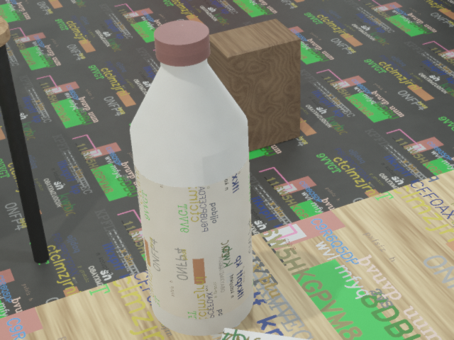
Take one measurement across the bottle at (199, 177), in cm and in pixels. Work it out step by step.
Physical size ≈ 6.6 cm
Opposite edges: (136, 181), (249, 174)
Size in the image = √((249 - 136)² + (181 - 174)²) = 113 px
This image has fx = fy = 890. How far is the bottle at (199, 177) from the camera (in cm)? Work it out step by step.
Depth = focal length × physical size / size in the image = 890 × 6.6 / 113 = 52.0 cm
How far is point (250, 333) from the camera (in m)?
0.489
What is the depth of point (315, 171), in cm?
180.5
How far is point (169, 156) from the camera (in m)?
0.491
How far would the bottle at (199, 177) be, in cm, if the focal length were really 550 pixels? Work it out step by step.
Depth = focal length × physical size / size in the image = 550 × 6.6 / 113 = 32.1 cm
